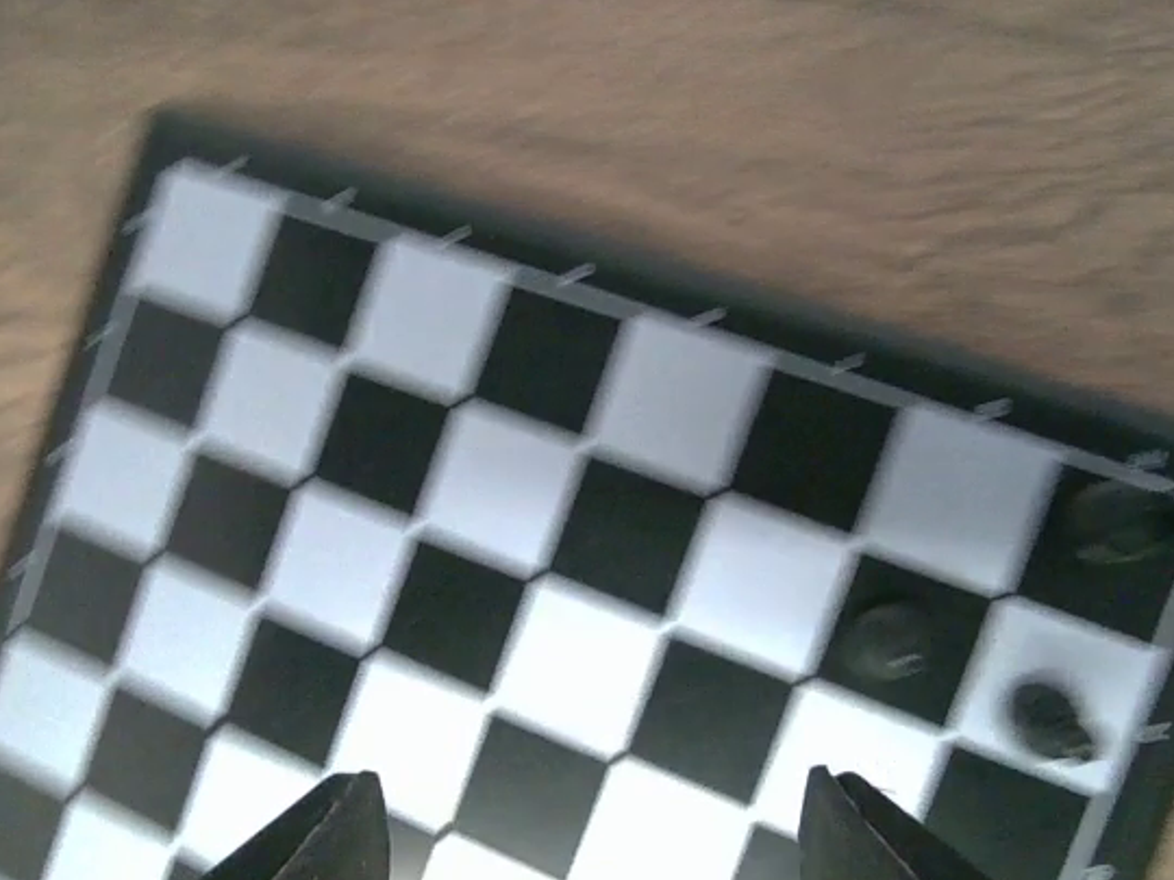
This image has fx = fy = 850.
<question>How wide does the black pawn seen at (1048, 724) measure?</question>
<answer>0.5 inches</answer>
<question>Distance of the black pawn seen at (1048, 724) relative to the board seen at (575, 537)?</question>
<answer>4.2 inches</answer>
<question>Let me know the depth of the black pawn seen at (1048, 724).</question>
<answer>6.7 inches</answer>
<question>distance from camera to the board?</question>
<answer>7.6 inches</answer>
